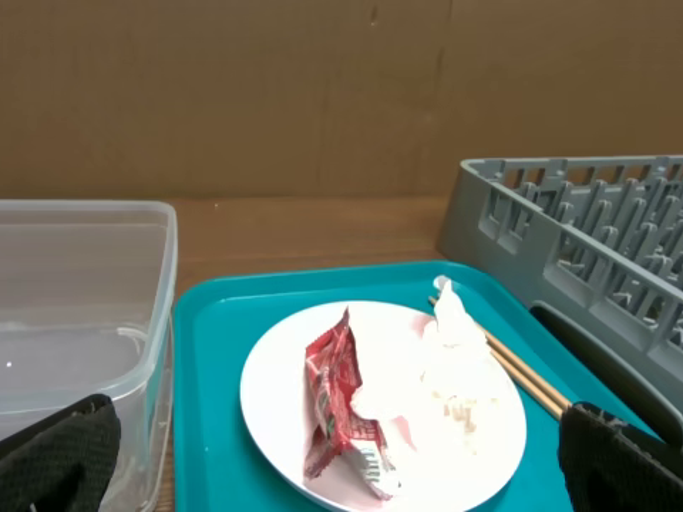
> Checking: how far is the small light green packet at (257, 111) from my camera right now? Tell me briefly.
I can't spot any small light green packet.
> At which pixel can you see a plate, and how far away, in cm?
(292, 377), 32.6 centimeters
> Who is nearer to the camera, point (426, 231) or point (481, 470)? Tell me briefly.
The closer one is point (481, 470).
